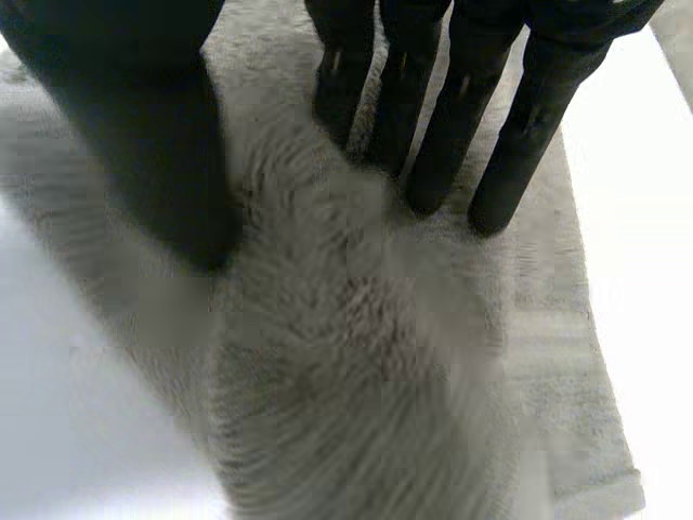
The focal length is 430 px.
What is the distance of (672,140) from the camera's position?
1.420 feet

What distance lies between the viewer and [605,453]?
0.224m

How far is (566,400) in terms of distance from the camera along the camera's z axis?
0.726 feet

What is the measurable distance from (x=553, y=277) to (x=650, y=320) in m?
0.100

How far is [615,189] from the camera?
0.320m

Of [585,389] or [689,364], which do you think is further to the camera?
[689,364]

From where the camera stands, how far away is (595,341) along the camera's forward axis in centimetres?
24.8

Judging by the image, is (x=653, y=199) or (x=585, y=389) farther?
(x=653, y=199)

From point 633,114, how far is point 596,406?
0.979 feet

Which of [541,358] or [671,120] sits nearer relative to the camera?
[541,358]

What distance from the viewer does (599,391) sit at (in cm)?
23.6

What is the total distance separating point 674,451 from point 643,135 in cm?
27.5

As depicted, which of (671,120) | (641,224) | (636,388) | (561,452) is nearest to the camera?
(561,452)

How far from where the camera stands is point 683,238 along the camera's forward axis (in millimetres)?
365

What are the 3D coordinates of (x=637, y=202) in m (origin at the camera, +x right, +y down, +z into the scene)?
(0.234, -0.043, 0.336)

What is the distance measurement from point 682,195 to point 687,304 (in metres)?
0.129

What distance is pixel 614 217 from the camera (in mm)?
307

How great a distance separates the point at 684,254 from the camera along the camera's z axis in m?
0.356

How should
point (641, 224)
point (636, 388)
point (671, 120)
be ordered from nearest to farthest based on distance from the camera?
point (636, 388) < point (641, 224) < point (671, 120)

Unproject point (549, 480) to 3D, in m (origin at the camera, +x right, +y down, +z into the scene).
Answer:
(0.097, 0.105, 0.198)

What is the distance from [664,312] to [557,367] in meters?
0.141

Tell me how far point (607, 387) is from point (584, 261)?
2.99 inches

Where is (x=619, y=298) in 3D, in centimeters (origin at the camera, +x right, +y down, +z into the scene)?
(18.1, 2.7, 27.6)
